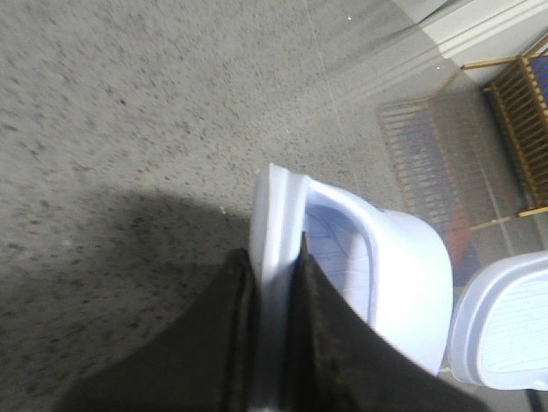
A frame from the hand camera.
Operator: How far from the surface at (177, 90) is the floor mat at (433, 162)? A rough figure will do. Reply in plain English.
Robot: Straight-line distance, the floor mat at (433, 162) to the surface at (177, 90): 51 cm.
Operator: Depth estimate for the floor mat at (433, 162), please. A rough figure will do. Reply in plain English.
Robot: Along the camera's viewing axis, the floor mat at (433, 162) is 67 cm out.
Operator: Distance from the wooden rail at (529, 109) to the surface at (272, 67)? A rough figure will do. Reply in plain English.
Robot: A straight line from the surface at (272, 67) to the wooden rail at (529, 109) would be 110 cm long.
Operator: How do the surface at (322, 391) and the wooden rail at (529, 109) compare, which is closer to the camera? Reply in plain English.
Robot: Measured from the camera, the closer of the surface at (322, 391) and the wooden rail at (529, 109) is the surface at (322, 391).
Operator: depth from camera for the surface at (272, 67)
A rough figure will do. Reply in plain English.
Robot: Measured from the camera, the surface at (272, 67) is 36 cm away.
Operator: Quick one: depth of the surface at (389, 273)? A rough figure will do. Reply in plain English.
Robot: The surface at (389, 273) is at a depth of 17 cm.
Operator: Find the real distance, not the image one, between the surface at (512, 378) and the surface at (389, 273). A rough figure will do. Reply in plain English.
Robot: Going straight from the surface at (512, 378) to the surface at (389, 273) covers 20 cm.
